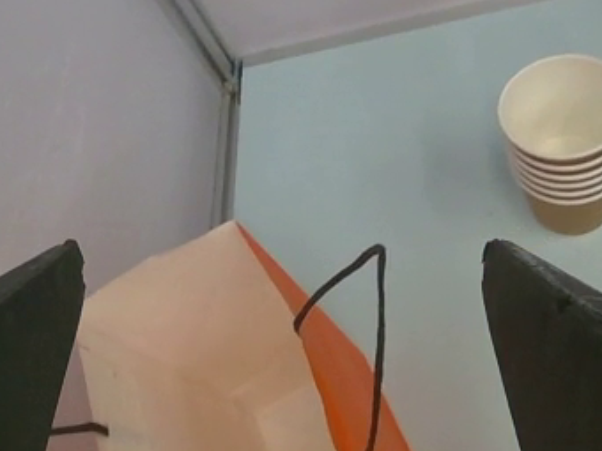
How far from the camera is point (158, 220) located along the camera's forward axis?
26.10 inches

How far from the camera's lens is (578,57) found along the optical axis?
487mm

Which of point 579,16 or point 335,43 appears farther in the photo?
point 335,43

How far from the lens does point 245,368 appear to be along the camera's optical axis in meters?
0.56

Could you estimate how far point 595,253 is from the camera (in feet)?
1.90

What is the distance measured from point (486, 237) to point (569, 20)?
25.6 centimetres

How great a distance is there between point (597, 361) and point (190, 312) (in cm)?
36.9

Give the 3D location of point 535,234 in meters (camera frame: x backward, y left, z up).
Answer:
(-0.604, -0.203, -0.007)

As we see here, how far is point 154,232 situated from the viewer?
0.65m

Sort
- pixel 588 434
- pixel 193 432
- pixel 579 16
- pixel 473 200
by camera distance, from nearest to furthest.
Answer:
pixel 588 434 < pixel 193 432 < pixel 473 200 < pixel 579 16

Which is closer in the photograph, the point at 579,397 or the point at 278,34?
the point at 579,397

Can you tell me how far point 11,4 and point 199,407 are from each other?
12.76 inches

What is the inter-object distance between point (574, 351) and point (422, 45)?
679 mm

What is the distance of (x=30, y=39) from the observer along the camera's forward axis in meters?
0.51

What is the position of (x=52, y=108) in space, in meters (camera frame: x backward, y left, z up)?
(-0.527, 0.193, 0.091)

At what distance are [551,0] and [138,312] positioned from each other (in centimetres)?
54.4

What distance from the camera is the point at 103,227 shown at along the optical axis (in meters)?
0.57

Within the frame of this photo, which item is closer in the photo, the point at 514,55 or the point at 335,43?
the point at 514,55

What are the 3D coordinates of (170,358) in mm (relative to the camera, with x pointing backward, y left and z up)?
(-477, 89, -89)

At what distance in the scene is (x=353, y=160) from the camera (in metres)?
0.70

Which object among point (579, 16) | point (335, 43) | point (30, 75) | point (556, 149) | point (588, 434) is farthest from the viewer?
point (335, 43)

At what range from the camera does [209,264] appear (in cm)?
41.0

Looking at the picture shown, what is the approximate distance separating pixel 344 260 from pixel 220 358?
0.590 ft
